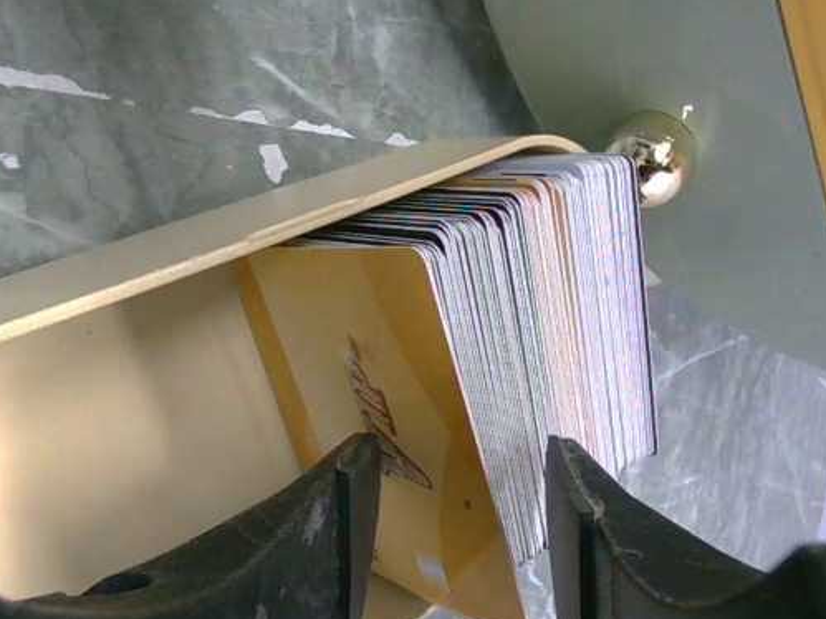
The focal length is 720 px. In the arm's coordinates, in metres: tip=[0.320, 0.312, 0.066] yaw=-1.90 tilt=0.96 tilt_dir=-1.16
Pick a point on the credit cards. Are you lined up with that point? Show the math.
Credit cards: pixel (553, 298)
Spot straight below the gripper: (462, 450)
Gap right in the image: about 0.026 m
Gap up in the image: about 0.028 m
Image right, in the arm's axes = (cos(yaw), sin(yaw)) = (cos(-1.90), sin(-1.90)) = (-0.323, -0.946)
Image up, in the arm's axes = (-sin(yaw), cos(yaw)) = (0.946, -0.323)
Move = gap right * image right + gap up * image up = 0.026 * (-0.323, -0.946) + 0.028 * (0.946, -0.323) = (0.018, -0.034) m
New position = tip + move = (0.320, 0.312) + (0.018, -0.034) = (0.338, 0.278) m
Length of the move = sqrt(0.018^2 + (-0.034)^2) = 0.038 m
Lined up (within 0.02 m)? 0.038 >= 0.02, so no
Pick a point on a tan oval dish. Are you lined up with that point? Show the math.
Tan oval dish: pixel (24, 447)
Spot straight below the gripper: (462, 450)
Gap right in the image: about -0.066 m
Gap up in the image: about 0.005 m
Image right, in the arm's axes = (cos(yaw), sin(yaw)) = (cos(-1.90), sin(-1.90)) = (-0.323, -0.946)
Image up, in the arm's axes = (-sin(yaw), cos(yaw)) = (0.946, -0.323)
Move = gap right * image right + gap up * image up = -0.066 * (-0.323, -0.946) + 0.005 * (0.946, -0.323) = (0.026, 0.061) m
New position = tip + move = (0.320, 0.312) + (0.026, 0.061) = (0.346, 0.373) m
Length of the move = sqrt(0.026^2 + 0.061^2) = 0.066 m
Lined up (within 0.02 m)? 0.066 >= 0.02, so no
